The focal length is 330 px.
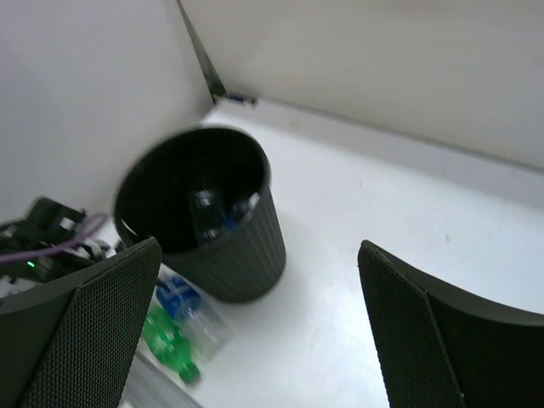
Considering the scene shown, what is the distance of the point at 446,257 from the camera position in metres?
0.603

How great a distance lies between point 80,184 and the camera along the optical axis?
809 mm

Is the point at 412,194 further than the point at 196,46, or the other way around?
the point at 196,46

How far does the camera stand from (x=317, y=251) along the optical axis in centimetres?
66.9

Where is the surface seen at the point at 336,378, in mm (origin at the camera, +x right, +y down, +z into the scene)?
(104, 276, 538)

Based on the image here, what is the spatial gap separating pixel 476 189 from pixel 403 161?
0.156 metres

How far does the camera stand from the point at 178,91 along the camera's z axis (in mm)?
926

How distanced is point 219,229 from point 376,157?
0.401 meters

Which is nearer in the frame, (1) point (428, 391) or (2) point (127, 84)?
(1) point (428, 391)

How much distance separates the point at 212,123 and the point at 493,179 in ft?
2.338

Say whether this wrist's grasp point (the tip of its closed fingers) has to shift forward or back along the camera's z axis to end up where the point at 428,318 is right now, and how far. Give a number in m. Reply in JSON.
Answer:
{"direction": "back", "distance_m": 0.067}

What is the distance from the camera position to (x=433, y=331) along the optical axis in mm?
80

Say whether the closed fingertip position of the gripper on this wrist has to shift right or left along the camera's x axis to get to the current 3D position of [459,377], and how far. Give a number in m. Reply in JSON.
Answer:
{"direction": "right", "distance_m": 0.045}

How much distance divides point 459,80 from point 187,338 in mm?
674

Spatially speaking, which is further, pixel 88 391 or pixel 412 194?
pixel 412 194

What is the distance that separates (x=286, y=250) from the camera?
68.4cm

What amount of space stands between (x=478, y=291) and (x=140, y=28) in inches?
35.00

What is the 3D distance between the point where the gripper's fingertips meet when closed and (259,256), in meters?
0.372

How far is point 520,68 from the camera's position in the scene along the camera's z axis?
513 millimetres

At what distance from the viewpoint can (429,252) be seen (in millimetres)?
616

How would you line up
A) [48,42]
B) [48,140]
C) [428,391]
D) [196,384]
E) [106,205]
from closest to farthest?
1. [428,391]
2. [196,384]
3. [48,42]
4. [48,140]
5. [106,205]

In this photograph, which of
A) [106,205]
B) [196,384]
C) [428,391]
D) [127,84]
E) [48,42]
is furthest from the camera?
[106,205]

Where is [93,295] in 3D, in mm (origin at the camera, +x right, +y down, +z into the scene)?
(-53, 25, 97)

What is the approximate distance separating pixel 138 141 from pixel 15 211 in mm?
325

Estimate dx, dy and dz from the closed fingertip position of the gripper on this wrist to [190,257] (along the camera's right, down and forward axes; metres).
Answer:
(-0.096, 0.045, 0.269)

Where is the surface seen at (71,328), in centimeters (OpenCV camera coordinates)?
(-5.3, 3.1, 8.7)

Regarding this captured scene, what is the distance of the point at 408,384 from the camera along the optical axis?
9.5 centimetres
